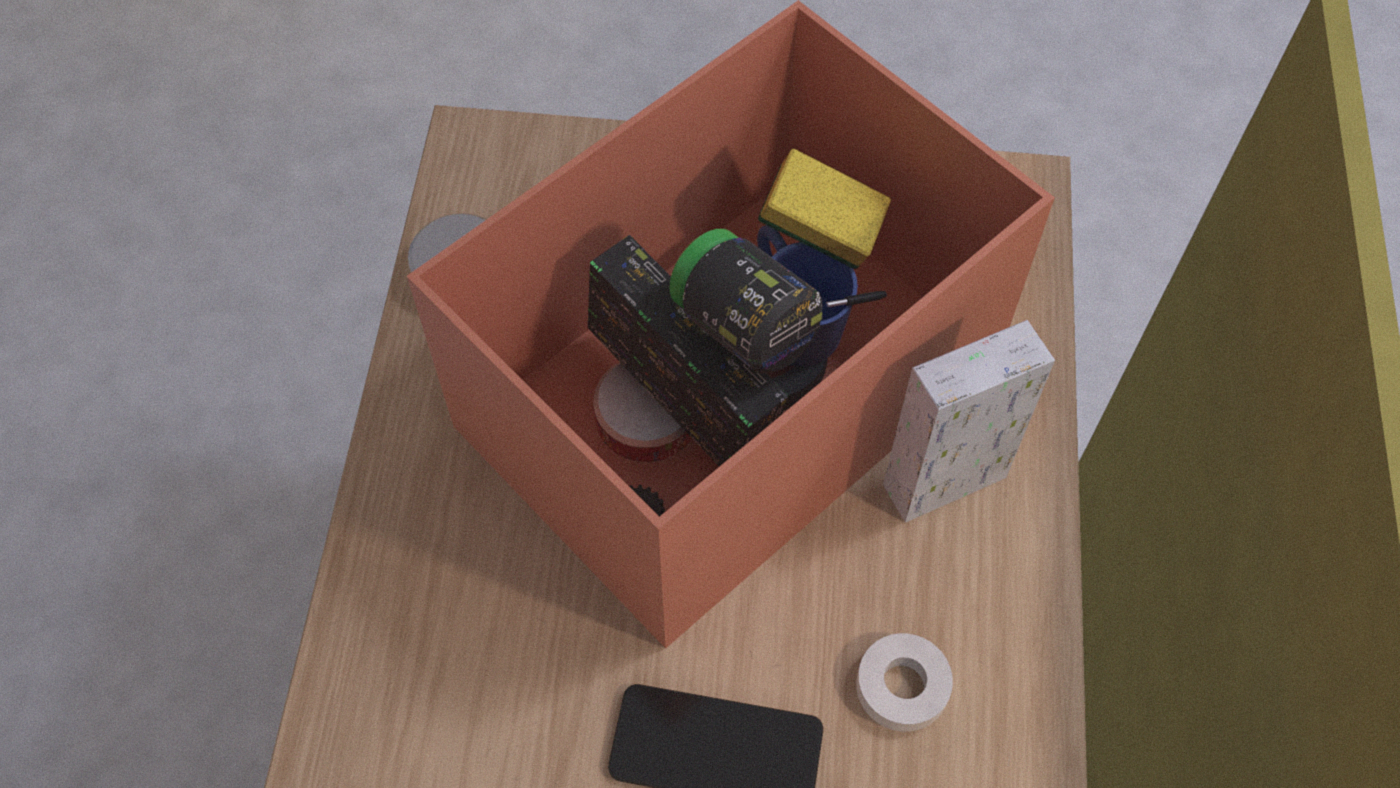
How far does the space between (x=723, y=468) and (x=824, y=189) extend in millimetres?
294

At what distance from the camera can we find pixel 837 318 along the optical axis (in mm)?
1127

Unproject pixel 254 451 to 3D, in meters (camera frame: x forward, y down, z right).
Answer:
(1.981, 0.078, -0.605)

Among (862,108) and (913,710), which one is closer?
(913,710)

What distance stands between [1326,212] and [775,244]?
41.3cm

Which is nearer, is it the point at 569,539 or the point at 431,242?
the point at 569,539

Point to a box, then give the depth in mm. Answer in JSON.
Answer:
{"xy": [677, 354], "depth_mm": 1071}

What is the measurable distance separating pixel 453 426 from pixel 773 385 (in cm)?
29.1

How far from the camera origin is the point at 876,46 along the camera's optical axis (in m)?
2.340

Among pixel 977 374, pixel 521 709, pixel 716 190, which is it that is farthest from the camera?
pixel 716 190

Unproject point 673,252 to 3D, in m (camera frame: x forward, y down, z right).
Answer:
(1.258, -0.122, -0.023)

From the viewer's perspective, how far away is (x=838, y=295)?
1191 mm

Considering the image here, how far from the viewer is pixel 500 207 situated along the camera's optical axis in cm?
130.8

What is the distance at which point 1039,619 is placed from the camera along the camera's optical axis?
3.663 feet

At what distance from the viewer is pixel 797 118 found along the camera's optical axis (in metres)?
1.233

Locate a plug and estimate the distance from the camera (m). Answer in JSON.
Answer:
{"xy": [858, 299], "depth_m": 1.127}

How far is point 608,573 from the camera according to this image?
3.597 ft

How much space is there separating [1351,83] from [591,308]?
0.600m

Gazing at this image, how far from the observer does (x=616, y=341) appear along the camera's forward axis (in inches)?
45.43
